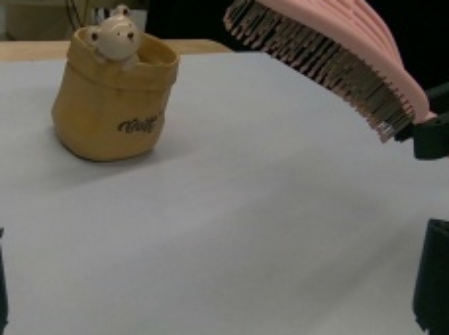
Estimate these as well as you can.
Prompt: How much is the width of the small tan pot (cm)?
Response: 7.4 cm

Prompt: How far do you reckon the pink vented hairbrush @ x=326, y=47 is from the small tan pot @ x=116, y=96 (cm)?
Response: 13.5 cm

